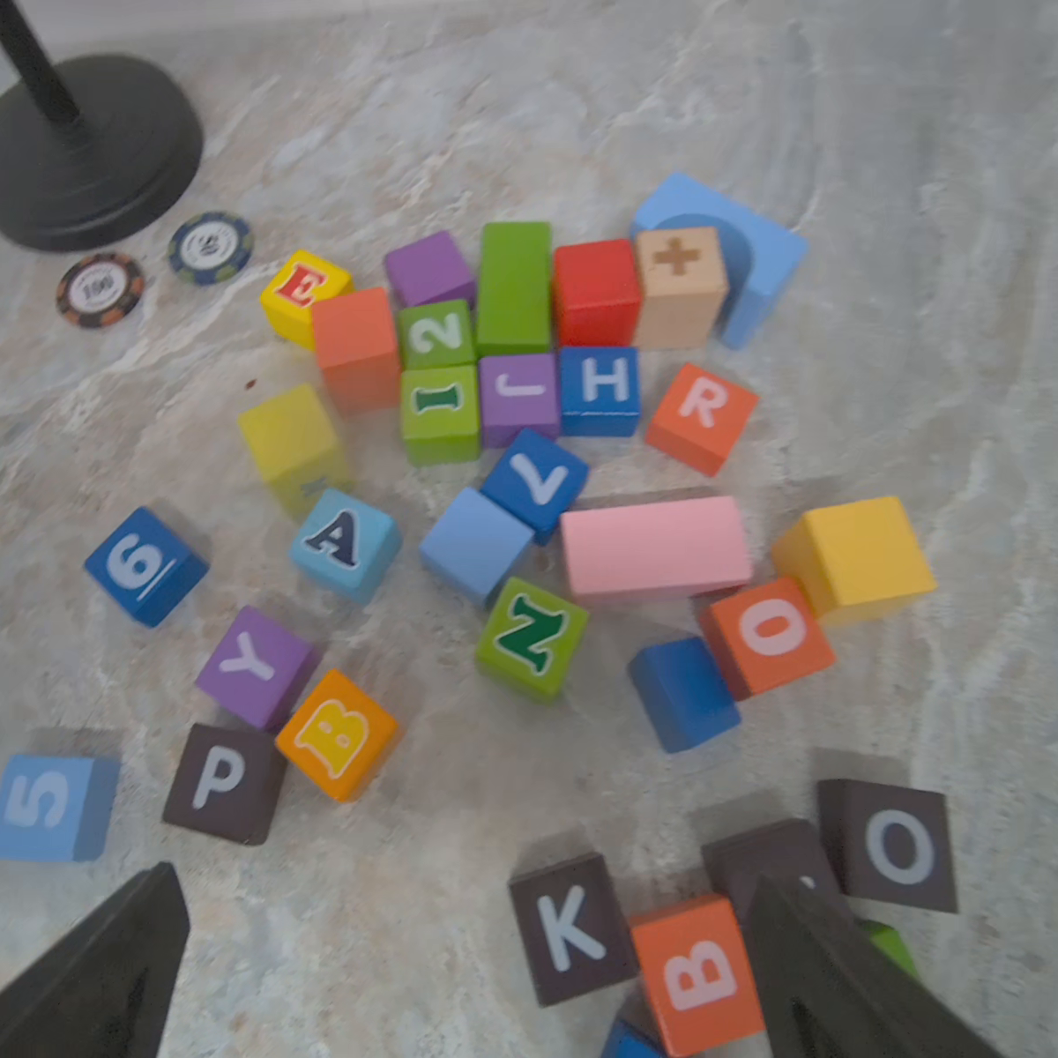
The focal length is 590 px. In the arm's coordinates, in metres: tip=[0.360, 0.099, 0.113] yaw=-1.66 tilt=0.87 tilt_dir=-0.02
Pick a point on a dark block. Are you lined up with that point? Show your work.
Dark block: pixel (579, 949)
Spot straight below the gripper: (491, 868)
Error right in the image ≈ 0.026 m
Error up in the image ≈ -0.019 m
Image right, in the arm's axes = (cos(yaw), sin(yaw)) = (cos(-1.66), sin(-1.66)) = (-0.089, -0.996)
Image up, in the arm's axes = (-sin(yaw), cos(yaw)) = (0.996, -0.089)
Move = error right × image right + error up × image up = 0.026 × (-0.089, -0.996) + (-0.019) × (0.996, -0.089) = (-0.021, -0.024) m
Target = tip + move = (0.360, 0.099) + (-0.021, -0.024) = (0.339, 0.075) m
Length of the move = √((-0.021)² + (-0.024)²) = 0.032 m
Lined up (within 0.02 m)? 0.032 ≥ 0.02, so no
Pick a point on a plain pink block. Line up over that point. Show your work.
Plain pink block: pixel (644, 553)
Spot straight below the gripper: (491, 868)
Error right in the image ≈ 0.055 m
Error up in the image ≈ 0.092 m
Image right, in the arm's axes = (cos(yaw), sin(yaw)) = (cos(-1.66), sin(-1.66)) = (-0.089, -0.996)
Image up, in the arm's axes = (-sin(yaw), cos(yaw)) = (0.996, -0.089)
Move = error right × image right + error up × image up = 0.055 × (-0.089, -0.996) + 0.092 × (0.996, -0.089) = (0.087, -0.063) m
Target = tip + move = (0.360, 0.099) + (0.087, -0.063) = (0.447, 0.036) m
Length of the move = √(0.087² + (-0.063)²) = 0.107 m
Lined up to begin with (within 0.02 m)? 0.107 ≥ 0.02, so no
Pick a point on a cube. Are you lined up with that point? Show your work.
Cube: pixel (145, 563)
Spot straight below the gripper: (491, 868)
Error right in the image ≈ -0.125 m
Error up in the image ≈ 0.094 m
Image right, in the arm's axes = (cos(yaw), sin(yaw)) = (cos(-1.66), sin(-1.66)) = (-0.089, -0.996)
Image up, in the arm's axes = (-sin(yaw), cos(yaw)) = (0.996, -0.089)
Move = error right × image right + error up × image up = -0.125 × (-0.089, -0.996) + 0.094 × (0.996, -0.089) = (0.105, 0.116) m
Target = tip + move = (0.360, 0.099) + (0.105, 0.116) = (0.465, 0.215) m
Length of the move = √(0.105² + 0.116²) = 0.156 m
Lined up (within 0.02 m)? 0.156 ≥ 0.02, so no
